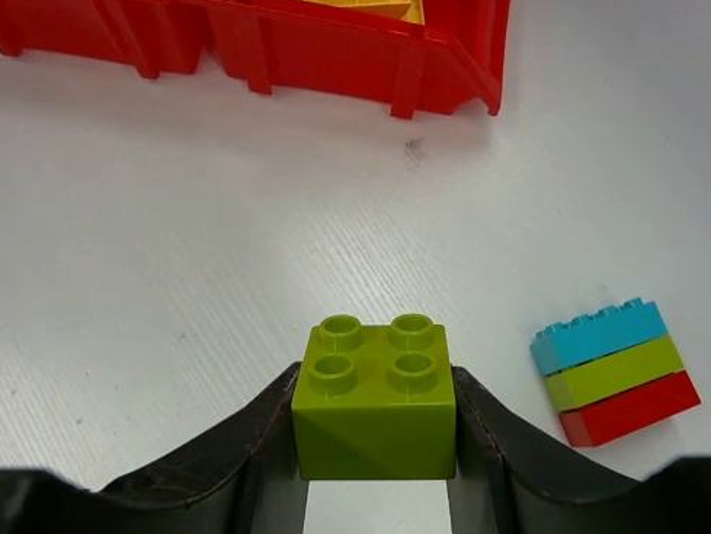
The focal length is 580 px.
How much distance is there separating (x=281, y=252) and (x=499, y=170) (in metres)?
0.143

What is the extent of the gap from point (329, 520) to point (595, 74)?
323mm

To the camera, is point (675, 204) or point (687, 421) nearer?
point (687, 421)

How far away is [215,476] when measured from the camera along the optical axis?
0.076 meters

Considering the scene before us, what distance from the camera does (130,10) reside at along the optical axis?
308 mm

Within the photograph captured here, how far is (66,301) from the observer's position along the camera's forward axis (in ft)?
1.060

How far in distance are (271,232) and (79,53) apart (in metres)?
0.169

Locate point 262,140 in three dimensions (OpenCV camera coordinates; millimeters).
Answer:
(-57, -77, 357)

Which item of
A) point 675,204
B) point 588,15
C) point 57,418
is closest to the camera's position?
point 57,418

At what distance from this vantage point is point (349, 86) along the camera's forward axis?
1.159 feet

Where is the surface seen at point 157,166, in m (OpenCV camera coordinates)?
(-0.118, -0.060, 0.350)

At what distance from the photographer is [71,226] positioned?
0.337 meters

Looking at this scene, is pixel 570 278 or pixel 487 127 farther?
pixel 487 127

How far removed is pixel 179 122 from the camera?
0.359 metres

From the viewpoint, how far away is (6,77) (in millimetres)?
366

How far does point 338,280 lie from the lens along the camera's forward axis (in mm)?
330

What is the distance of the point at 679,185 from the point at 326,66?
23.1cm

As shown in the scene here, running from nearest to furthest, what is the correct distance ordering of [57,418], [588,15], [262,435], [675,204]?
[262,435] → [57,418] → [675,204] → [588,15]

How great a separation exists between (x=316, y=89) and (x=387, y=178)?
7.4 centimetres

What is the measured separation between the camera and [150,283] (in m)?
0.327

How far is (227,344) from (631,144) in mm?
279

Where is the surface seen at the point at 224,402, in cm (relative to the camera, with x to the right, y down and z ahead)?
(-7.0, 7.3, 30.8)

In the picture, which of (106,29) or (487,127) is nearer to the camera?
(106,29)
